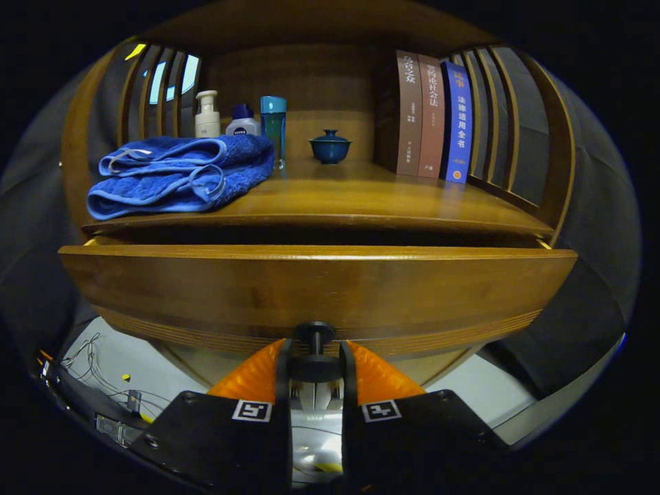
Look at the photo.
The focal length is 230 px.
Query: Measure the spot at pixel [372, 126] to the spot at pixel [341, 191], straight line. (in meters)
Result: About 0.324 meters
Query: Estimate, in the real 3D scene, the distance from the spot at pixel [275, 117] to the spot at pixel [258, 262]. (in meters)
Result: About 0.296 meters
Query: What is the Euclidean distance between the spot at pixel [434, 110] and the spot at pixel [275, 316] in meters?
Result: About 0.363 meters
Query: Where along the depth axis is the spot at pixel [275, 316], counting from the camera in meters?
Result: About 0.128 meters
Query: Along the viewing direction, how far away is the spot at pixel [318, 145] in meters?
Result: About 0.329 meters
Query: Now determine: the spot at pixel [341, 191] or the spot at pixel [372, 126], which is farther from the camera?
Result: The spot at pixel [372, 126]
